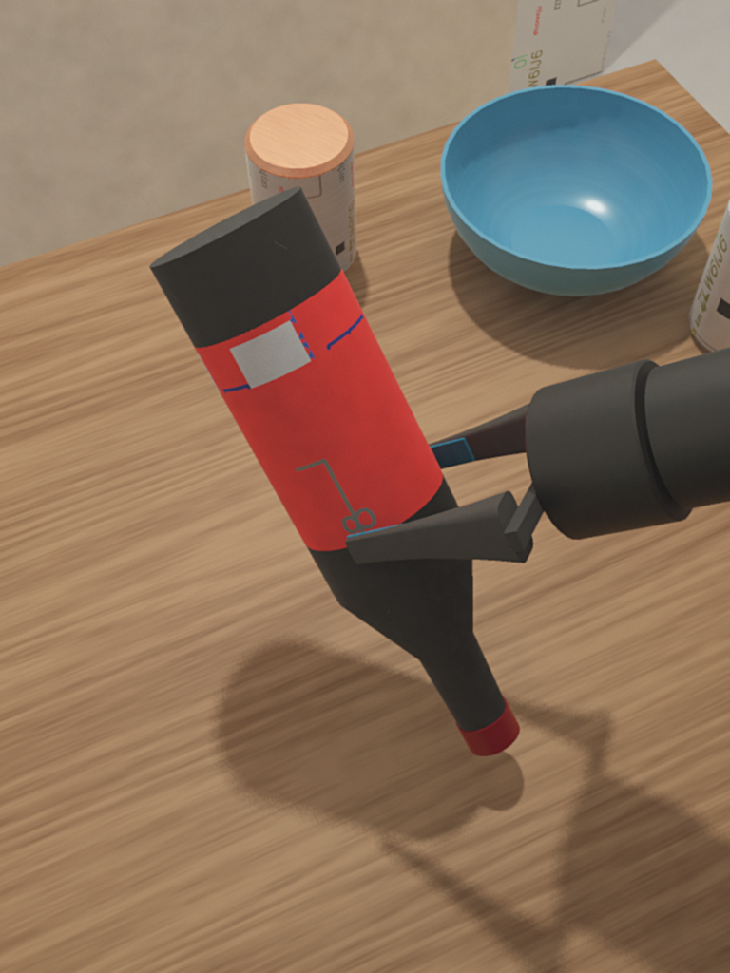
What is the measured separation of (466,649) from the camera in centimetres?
54.4

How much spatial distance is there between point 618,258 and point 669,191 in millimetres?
62

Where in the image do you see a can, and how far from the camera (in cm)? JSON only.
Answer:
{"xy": [309, 163], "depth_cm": 70.5}

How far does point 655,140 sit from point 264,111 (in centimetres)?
46.3

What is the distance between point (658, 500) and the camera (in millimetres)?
422

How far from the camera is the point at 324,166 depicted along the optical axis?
0.706m

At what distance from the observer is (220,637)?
0.642 meters

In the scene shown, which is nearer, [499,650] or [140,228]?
[499,650]

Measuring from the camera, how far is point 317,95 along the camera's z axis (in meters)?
1.122

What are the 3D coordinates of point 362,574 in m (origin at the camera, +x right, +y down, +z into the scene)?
(-0.001, 0.041, 0.502)

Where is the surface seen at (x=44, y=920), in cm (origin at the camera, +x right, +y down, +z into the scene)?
(-16.6, 22.5, 55.6)

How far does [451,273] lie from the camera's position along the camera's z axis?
80.0 cm

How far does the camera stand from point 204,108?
1.075 m

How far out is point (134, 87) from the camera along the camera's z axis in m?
1.023

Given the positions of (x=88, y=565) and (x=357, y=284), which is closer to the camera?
(x=88, y=565)

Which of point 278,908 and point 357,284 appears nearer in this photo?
point 278,908

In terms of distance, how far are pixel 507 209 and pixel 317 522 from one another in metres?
0.424

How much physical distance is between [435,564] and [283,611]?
17.3 cm
